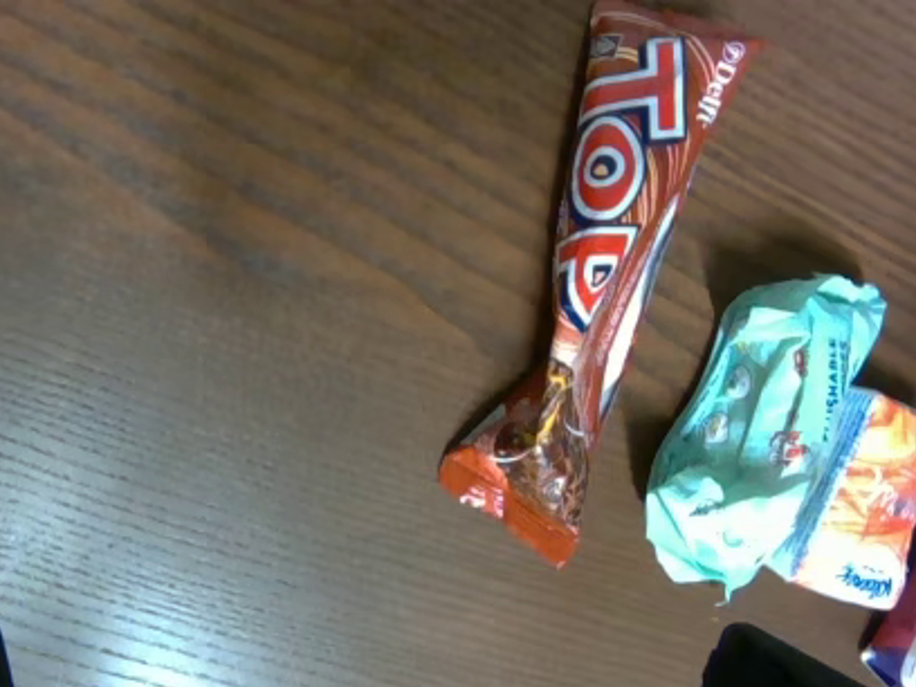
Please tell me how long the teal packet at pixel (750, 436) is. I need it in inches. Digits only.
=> 4.5
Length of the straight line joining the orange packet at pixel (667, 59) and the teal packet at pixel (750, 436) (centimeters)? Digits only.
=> 12.5
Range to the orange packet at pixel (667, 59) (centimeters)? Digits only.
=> 21.5
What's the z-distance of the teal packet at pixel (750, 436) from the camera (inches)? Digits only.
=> 9.7
